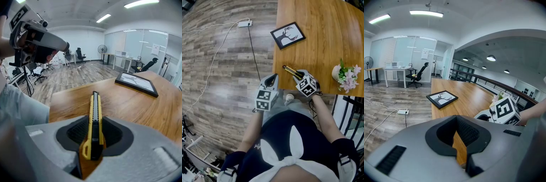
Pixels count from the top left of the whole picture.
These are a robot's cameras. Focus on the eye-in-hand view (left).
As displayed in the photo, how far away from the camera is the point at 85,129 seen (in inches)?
3.45

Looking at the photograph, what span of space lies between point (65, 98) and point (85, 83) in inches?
59.94

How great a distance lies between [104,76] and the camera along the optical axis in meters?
1.999

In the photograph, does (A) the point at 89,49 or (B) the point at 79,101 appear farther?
(A) the point at 89,49

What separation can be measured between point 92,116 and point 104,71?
261.2 centimetres

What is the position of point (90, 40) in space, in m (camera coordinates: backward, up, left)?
(-3.467, 4.201, 0.110)

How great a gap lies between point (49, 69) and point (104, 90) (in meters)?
4.788

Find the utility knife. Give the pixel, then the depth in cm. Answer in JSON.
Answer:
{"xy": [94, 117], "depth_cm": 11.2}

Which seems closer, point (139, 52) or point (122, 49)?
point (139, 52)

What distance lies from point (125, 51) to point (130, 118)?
3901 mm

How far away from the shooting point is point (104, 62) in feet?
13.083

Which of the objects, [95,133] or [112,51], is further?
[112,51]

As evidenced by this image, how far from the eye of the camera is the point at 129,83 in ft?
0.641

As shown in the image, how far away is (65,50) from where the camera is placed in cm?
10.0

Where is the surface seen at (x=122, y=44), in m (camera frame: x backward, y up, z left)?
(-2.350, 2.933, -1.924)

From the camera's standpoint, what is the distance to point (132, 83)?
0.663ft

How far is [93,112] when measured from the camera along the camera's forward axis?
0.392 ft

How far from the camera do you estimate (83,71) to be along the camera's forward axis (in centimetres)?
253.8
